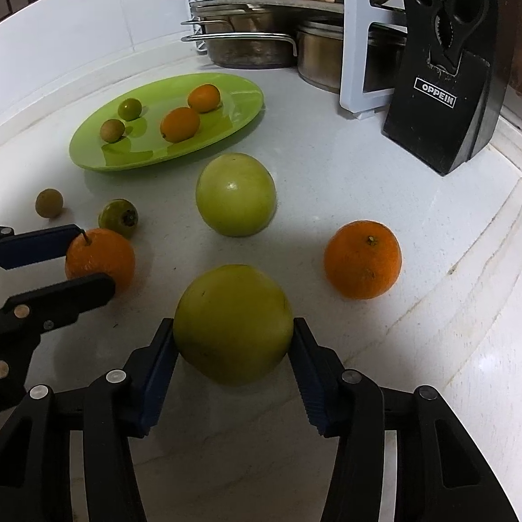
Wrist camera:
Operator: Pushing it toward the image centre, which direction does the orange fruit at (363, 256) go: right or left? Answer in JSON.
Robot: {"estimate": "left"}
Operator: Coming at the large yellow-green fruit at (232, 328) from the same side as the orange fruit at (363, 256): is that the left or right in the camera image? Answer in JSON.
Robot: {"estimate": "right"}
Operator: Which way, right or left, should you tell someone standing in front of the camera and facing it to turn so the lime-green plate at (144, 146) is straight ahead? Answer in JSON.
Robot: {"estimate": "right"}
